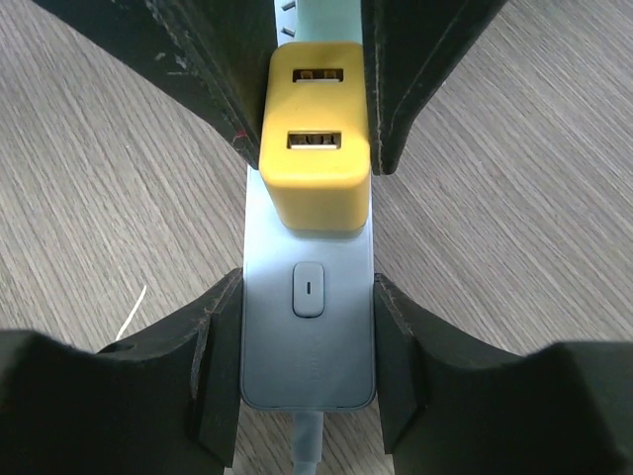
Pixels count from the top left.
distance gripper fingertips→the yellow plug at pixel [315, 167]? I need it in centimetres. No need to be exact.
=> 7 centimetres
